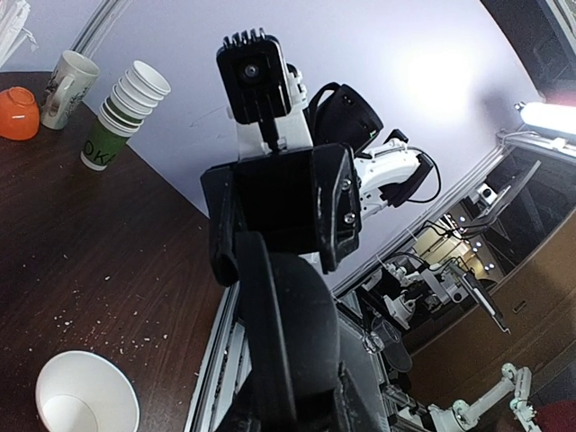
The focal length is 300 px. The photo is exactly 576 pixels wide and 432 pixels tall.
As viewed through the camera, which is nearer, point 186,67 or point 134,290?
point 134,290

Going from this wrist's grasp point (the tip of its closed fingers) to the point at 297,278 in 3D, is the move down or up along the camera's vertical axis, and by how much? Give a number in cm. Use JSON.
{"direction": "up", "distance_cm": 3.7}

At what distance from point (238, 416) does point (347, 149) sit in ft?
0.481

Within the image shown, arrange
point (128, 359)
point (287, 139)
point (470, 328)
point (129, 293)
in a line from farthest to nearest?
point (470, 328) > point (129, 293) > point (128, 359) > point (287, 139)

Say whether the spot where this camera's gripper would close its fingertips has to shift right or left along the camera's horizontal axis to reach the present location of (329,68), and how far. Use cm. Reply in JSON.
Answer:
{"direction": "right", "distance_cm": 7.7}

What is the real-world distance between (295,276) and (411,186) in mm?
453

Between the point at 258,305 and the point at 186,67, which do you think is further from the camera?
the point at 186,67

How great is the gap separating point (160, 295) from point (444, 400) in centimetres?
275.5

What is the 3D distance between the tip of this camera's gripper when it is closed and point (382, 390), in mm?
782

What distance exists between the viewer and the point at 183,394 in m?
0.332

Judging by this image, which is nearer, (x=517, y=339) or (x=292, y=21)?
(x=292, y=21)

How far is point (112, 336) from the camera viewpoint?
311mm

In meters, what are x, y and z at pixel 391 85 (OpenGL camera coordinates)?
(0.231, 0.336, -0.657)

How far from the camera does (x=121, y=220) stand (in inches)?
18.52

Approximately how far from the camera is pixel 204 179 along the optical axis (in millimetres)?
175

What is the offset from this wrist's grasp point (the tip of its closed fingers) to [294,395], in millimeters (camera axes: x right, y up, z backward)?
(-1, 8, 23)

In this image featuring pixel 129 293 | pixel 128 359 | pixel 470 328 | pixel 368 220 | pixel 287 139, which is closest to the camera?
pixel 287 139

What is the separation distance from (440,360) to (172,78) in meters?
2.982

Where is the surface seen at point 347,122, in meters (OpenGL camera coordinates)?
(0.044, 0.088, -0.249)

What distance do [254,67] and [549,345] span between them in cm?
313.9

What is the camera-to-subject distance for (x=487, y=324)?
2.347 metres

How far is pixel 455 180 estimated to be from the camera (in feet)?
2.447

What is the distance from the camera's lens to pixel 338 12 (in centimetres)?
58.8

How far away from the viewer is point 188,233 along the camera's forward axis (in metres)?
0.612

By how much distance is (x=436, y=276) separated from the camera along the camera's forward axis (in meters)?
0.794

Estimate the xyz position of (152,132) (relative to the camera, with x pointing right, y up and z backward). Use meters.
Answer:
(-0.372, 0.237, -0.697)

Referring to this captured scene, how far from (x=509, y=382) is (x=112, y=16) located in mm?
1509
